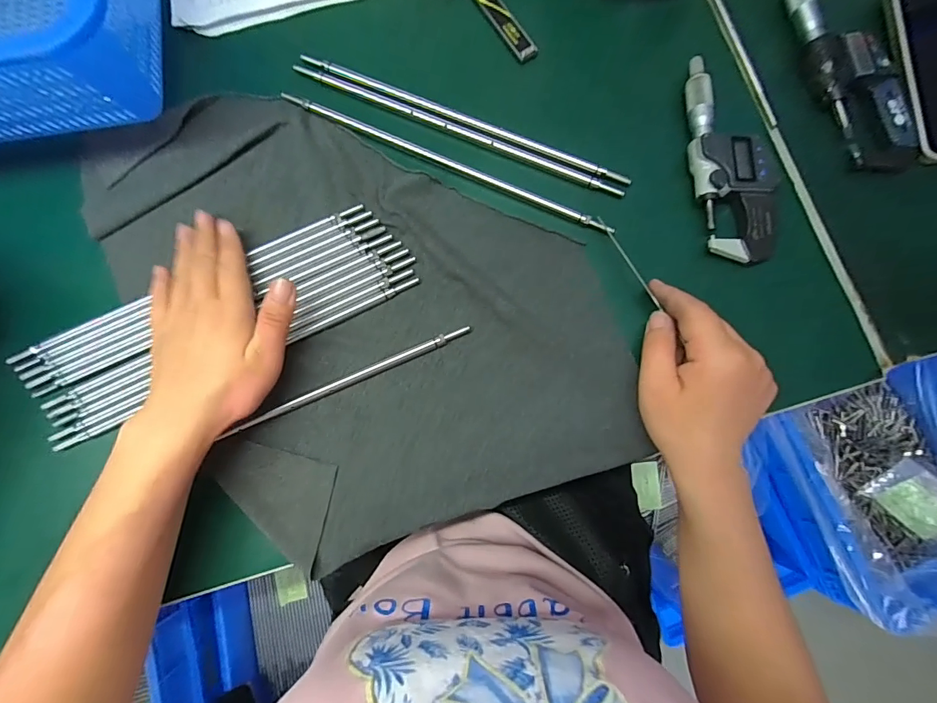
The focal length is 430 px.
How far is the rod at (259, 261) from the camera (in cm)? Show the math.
Edges: (15, 371), (371, 213)
Physical span ~ 29.2 cm
Span in the image = sqrt((371 - 15)**2 + (371 - 213)**2) = 389 px
Depth = focal length * physical span / span in the image = 430 * 29.2 / 389 = 32.3 cm
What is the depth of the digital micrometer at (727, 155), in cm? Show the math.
Edges: (701, 56), (752, 264)
Physical span ~ 15.7 cm
Span in the image = sqrt((752 - 701)**2 + (264 - 56)**2) = 214 px
Depth = focal length * physical span / span in the image = 430 * 15.7 / 214 = 31.5 cm
